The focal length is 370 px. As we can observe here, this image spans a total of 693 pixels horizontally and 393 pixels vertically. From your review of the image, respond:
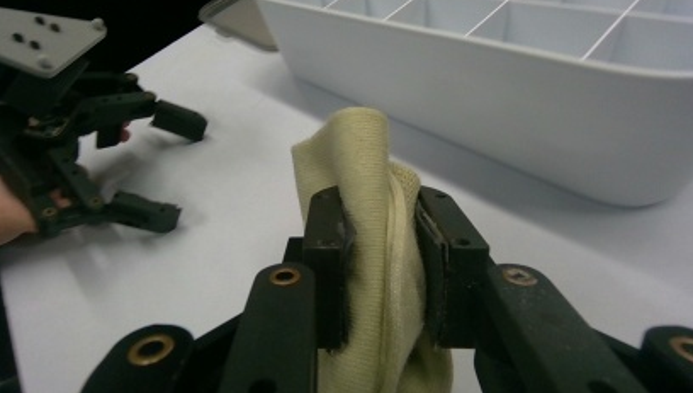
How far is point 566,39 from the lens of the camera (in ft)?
0.679

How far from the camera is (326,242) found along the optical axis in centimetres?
7.6

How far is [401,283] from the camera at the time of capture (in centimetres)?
8.0

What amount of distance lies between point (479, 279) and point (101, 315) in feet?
0.770

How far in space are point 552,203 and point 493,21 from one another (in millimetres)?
111

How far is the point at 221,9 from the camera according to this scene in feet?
1.604

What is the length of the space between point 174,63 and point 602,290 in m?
0.447

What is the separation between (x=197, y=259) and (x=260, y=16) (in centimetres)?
32.6

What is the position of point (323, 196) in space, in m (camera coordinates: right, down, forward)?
(-0.006, 0.000, 0.100)

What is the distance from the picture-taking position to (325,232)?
80 mm

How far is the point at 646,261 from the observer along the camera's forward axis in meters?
0.160

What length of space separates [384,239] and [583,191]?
145 millimetres

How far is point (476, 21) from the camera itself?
0.240 meters

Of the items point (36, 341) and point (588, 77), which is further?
point (36, 341)

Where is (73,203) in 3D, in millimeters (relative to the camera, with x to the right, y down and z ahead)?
(-164, 4, 221)

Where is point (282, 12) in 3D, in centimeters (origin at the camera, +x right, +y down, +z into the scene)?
(-4.4, -12.7, 25.5)

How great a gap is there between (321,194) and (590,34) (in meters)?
0.188

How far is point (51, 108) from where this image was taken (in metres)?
0.218

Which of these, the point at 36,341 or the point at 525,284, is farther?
the point at 36,341

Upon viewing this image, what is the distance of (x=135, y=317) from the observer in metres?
0.214

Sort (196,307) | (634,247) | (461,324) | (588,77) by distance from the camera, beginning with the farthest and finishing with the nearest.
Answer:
(196,307) → (634,247) → (588,77) → (461,324)

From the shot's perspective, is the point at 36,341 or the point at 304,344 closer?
the point at 304,344

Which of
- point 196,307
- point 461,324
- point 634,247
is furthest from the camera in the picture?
point 196,307
